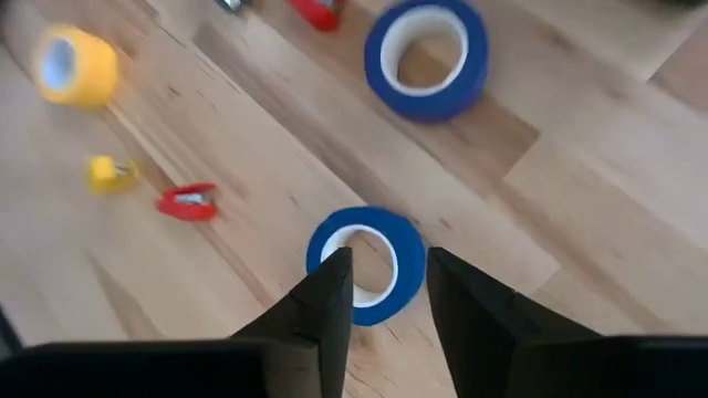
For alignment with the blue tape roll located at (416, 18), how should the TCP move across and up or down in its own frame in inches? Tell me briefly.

You'd go 0.7 in to the right and 3.1 in up.

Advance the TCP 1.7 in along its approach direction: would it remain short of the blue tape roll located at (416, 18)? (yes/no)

Yes

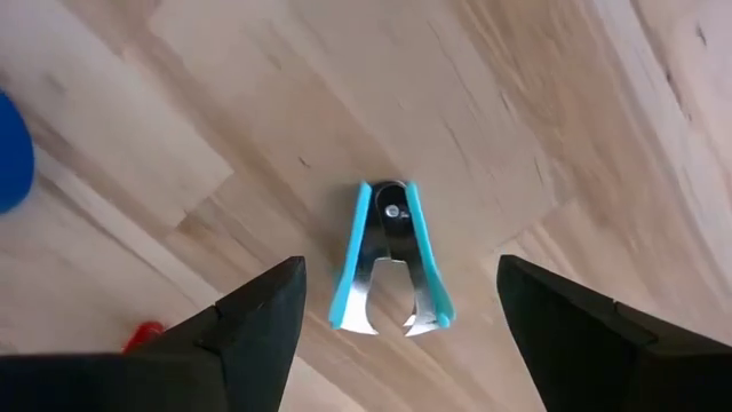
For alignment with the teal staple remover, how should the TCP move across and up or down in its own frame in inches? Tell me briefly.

You'd go 0.2 in to the left and 0.1 in up.

